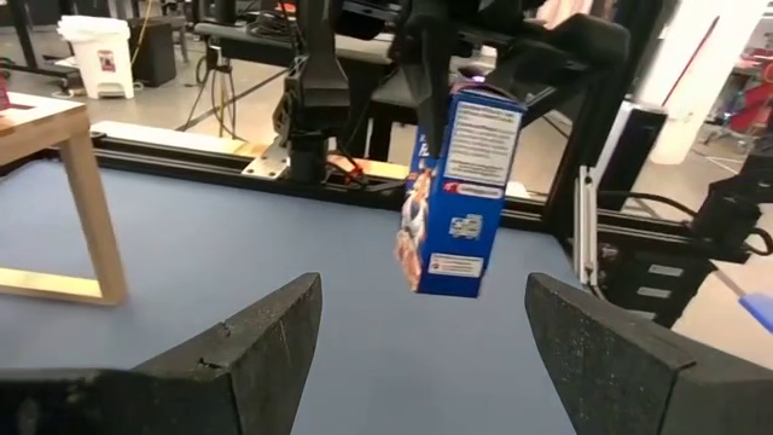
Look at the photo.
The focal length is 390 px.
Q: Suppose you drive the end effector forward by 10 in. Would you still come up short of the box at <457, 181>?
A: no
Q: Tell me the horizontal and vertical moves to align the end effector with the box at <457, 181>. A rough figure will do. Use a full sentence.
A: The gripper is lined up with the box at <457, 181> once it moves 1 in right and 0 in up.
